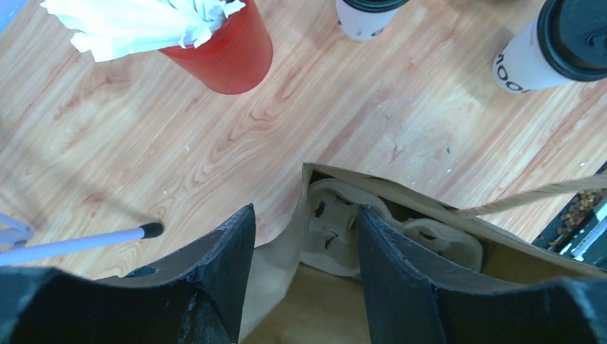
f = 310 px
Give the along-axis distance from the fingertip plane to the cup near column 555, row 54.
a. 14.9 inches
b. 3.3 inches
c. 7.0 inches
c

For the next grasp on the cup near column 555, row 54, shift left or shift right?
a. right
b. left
a

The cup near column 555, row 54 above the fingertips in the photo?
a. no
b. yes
b

